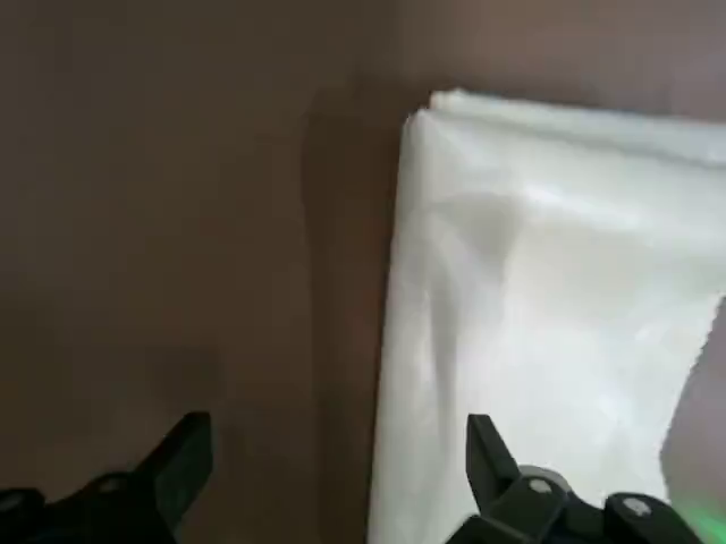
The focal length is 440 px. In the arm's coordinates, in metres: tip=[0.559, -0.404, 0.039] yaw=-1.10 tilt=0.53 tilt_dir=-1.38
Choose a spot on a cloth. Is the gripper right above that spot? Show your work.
Cloth: pixel (545, 295)
Going straight down, the gripper lands at: (303, 376)
Error right in the image ~ 0.098 m
Error up in the image ~ 0.031 m
Image right, in the arm's axes = (cos(yaw), sin(yaw)) = (cos(-1.10), sin(-1.10)) = (0.454, -0.891)
Image up, in the arm's axes = (-sin(yaw), cos(yaw)) = (0.891, 0.454)
Move = error right * image right + error up * image up = 0.098 * (0.454, -0.891) + 0.031 * (0.891, 0.454) = (0.072, -0.073) m
New position = tip + move = (0.559, -0.404) + (0.072, -0.073) = (0.631, -0.477) m
Distance to move = sqrt(0.072**2 + (-0.073)**2) = 0.103 m
Lined up (within 0.02 m)? 0.103 >= 0.02, so no
